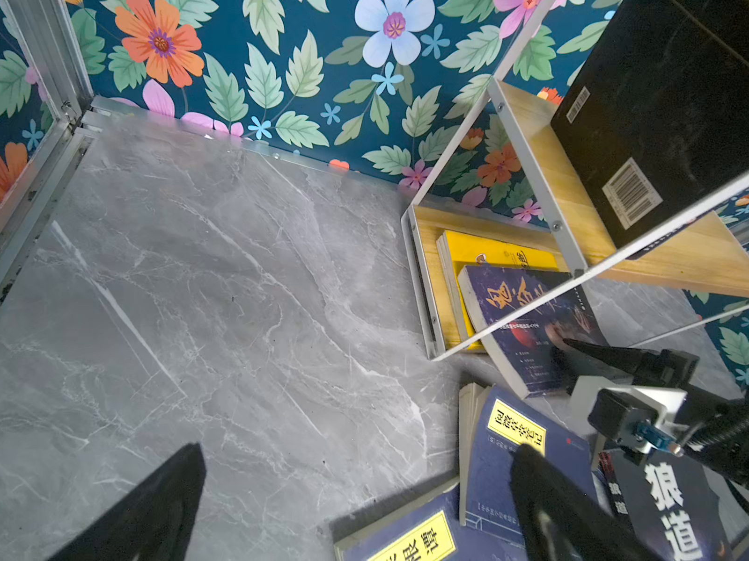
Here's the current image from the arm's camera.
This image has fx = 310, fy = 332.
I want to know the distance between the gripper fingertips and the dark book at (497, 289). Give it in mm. 325 mm.
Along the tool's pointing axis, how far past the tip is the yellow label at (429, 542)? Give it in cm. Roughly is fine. 9 cm.
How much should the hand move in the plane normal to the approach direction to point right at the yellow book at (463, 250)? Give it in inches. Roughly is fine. Right 5 in; down 2 in.
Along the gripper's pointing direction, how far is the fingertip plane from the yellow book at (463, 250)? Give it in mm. 317 mm.
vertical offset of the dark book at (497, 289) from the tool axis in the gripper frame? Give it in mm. Down 83 mm.
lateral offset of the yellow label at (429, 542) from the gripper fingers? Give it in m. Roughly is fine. Right 0.06 m.
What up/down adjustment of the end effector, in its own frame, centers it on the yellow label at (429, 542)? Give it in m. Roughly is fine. Down 0.23 m.
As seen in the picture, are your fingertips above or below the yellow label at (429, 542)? Above.
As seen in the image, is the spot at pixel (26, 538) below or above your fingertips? Below.
